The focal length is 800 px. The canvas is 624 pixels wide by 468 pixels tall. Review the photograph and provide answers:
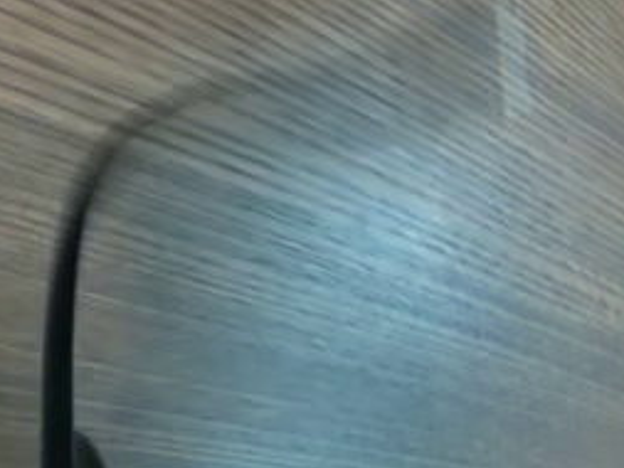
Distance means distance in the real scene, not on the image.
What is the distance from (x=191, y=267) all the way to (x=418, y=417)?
0.294 ft

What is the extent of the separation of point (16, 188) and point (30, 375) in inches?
1.58

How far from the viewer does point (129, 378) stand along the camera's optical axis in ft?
0.581

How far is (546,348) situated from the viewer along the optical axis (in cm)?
24.7

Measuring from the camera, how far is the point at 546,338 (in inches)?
9.65

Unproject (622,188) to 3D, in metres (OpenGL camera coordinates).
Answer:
(0.094, 0.014, -0.240)

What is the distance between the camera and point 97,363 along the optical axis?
17.2 centimetres

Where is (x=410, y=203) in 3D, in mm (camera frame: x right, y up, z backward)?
(25, 8, -201)

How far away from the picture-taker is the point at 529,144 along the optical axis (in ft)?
0.705

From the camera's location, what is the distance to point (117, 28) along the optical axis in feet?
0.497

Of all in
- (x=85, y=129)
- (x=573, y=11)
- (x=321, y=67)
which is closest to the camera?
(x=85, y=129)

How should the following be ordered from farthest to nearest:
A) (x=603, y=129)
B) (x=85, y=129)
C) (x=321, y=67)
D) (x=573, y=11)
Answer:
(x=603, y=129), (x=573, y=11), (x=321, y=67), (x=85, y=129)

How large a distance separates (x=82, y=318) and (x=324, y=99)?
7.0cm

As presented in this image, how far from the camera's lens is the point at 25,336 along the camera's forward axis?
16.2 centimetres

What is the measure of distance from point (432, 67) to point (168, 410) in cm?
10.1

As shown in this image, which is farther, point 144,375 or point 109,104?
point 144,375

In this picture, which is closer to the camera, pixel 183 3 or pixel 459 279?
pixel 183 3

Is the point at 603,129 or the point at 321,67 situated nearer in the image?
the point at 321,67

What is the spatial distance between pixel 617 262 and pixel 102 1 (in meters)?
0.177

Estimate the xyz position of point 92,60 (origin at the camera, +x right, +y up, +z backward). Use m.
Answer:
(-0.041, 0.032, -0.151)

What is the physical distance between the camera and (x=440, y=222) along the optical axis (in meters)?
0.207

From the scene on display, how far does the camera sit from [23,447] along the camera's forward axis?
6.67 inches

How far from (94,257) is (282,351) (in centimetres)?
5.4
